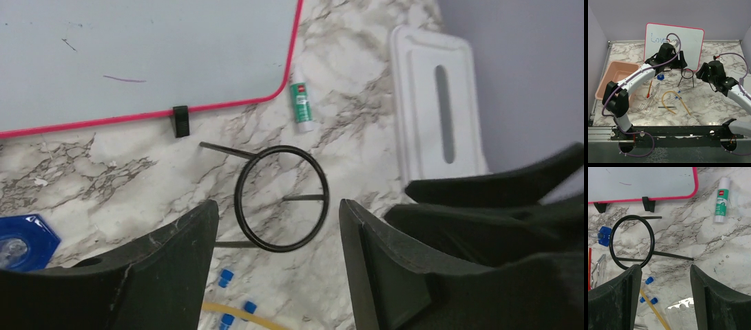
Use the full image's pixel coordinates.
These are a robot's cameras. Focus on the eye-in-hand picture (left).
(1) Distance of point (431, 114) from the lens?
Solution: About 49.4 cm.
(2) Tell me the distance between the camera and point (184, 56).
Solution: Roughly 24.8 cm from the viewpoint.
(3) How far into the scene is point (305, 23), counting from the camera?
Solution: The depth is 39.4 cm.
(4) Depth reading at point (290, 291)?
Solution: 36.6 cm.
(5) Taking point (73, 224) as the reference, how far behind it is point (233, 161) in depth?
Solution: Close to 7.6 cm.
(6) Estimate how far point (290, 291) lies from point (246, 197) in the physical scene.
Solution: Just about 13.0 cm.
